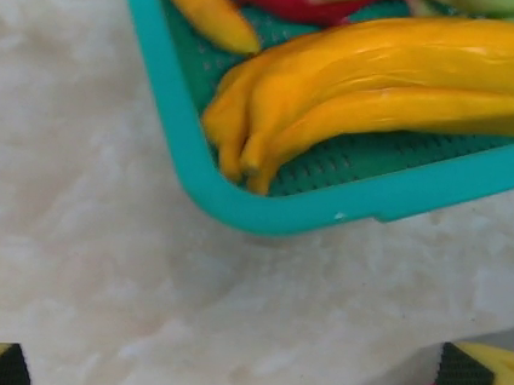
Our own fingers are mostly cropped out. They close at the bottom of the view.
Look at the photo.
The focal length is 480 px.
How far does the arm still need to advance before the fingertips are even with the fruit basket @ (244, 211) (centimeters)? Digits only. 7.4
